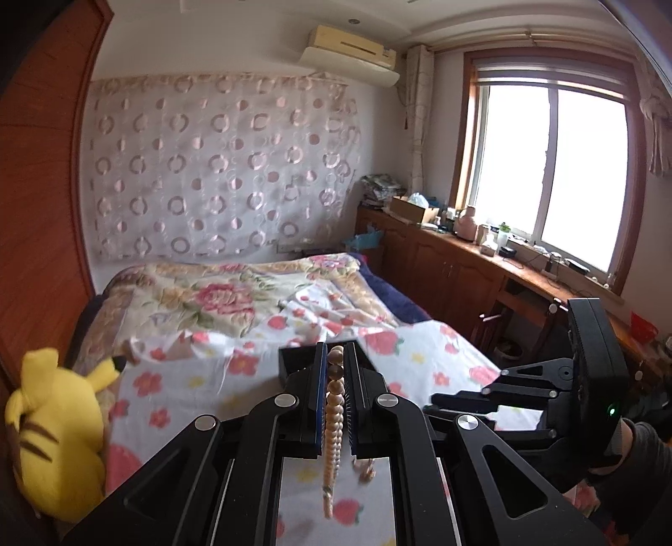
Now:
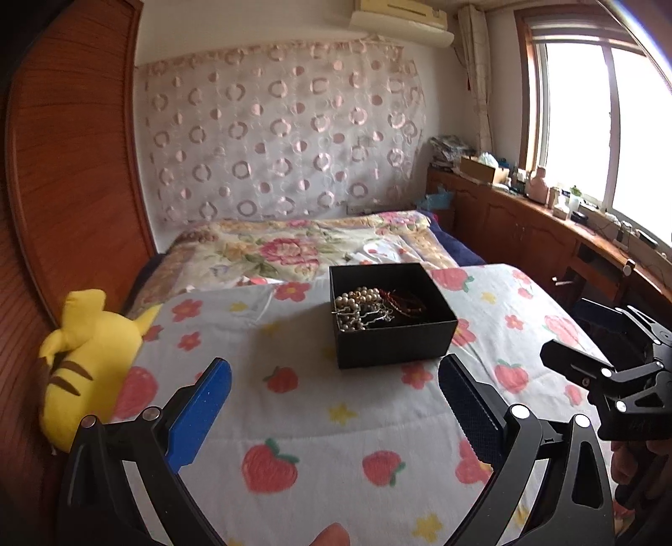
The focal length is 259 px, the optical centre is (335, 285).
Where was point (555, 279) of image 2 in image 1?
[482, 316]
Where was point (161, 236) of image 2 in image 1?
[97, 270]
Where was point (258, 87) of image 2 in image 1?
[201, 119]
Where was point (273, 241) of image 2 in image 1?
[208, 286]
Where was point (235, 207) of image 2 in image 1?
[169, 244]
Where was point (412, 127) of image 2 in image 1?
[346, 167]
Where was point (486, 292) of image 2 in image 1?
[415, 352]
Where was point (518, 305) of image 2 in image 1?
[444, 361]
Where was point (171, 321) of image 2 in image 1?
[136, 396]
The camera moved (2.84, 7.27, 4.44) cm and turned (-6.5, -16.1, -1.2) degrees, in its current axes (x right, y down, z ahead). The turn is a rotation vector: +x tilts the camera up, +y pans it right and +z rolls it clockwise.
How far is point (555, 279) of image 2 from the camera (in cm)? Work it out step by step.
Same point in image 1: (482, 316)
Lens distortion: too large to triangulate
Estimated depth ≈ 76.8 cm
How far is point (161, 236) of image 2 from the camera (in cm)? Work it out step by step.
Same point in image 1: (97, 270)
Lens distortion: too large to triangulate
Estimated depth ≈ 186.0 cm
